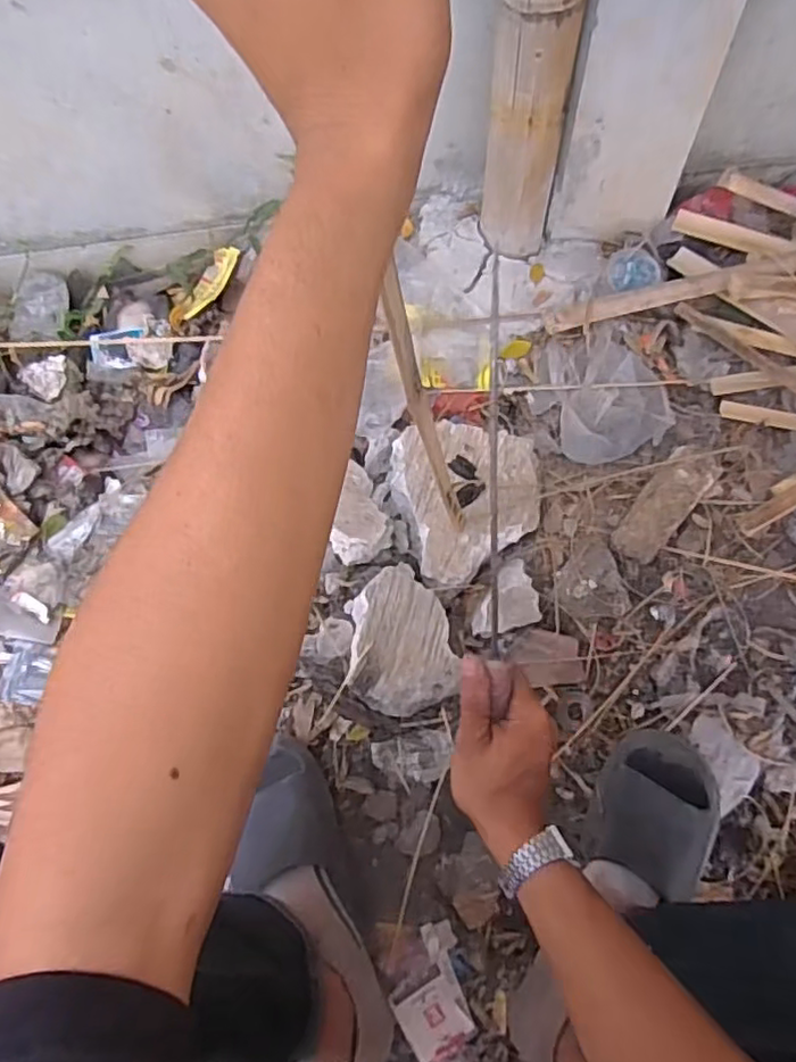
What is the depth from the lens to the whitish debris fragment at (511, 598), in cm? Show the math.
Edges: (511, 559), (511, 632)
Physical size parallel to the image plane ≈ 8.9 cm
Size in pixels = 632 − 559 = 73 px
Focal length ≈ 700 px
Distance from the camera = focal length × physical size ÷ size in pixels = 700 × 8.9 ÷ 73 = 85.3 cm
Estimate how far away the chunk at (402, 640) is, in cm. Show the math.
Edges: (402, 563), (402, 718)
Physical size parallel to the image plane ≈ 17.8 cm
Size in pixels = 718 − 563 = 155 px
Distance from the camera = focal length × physical size ÷ size in pixels = 700 × 17.8 ÷ 155 = 80.4 cm
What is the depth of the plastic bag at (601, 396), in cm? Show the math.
Edges: (556, 338), (614, 462)
Physical size parallel to the image plane ≈ 18.7 cm
Size in pixels = √((614 − 556)² + (462 − 338)²) = 137 px
Distance from the camera = focal length × physical size ÷ size in pixels = 700 × 18.7 ÷ 137 = 95.5 cm
